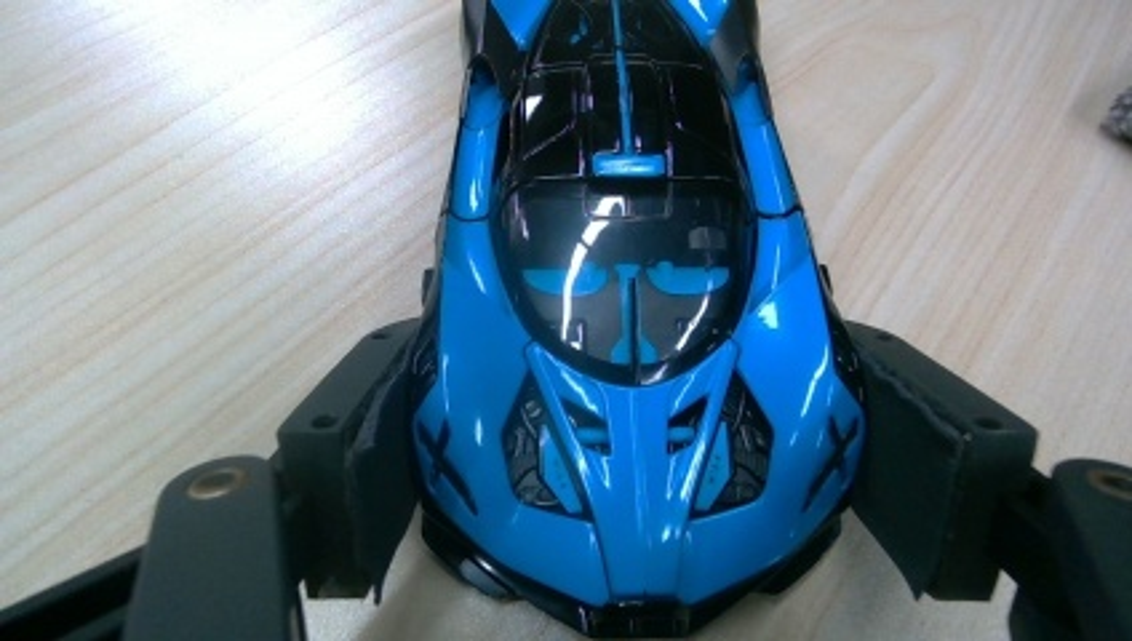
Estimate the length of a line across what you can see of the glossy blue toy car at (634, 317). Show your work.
True size ≈ 5.7 cm
Edges: (425, 317), (836, 317)
Size in the image = 836 − 425 = 411 px
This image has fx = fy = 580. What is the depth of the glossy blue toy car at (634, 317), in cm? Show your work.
Depth = focal length × true size ÷ size in the image = 580 × 5.7 ÷ 411 = 8.0 cm
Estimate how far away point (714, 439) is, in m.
0.074
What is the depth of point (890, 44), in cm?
16.4
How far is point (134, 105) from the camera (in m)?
0.150
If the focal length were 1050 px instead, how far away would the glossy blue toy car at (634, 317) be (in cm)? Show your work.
Depth = focal length × true size ÷ size in the image = 1050 × 5.7 ÷ 411 = 14.6 cm
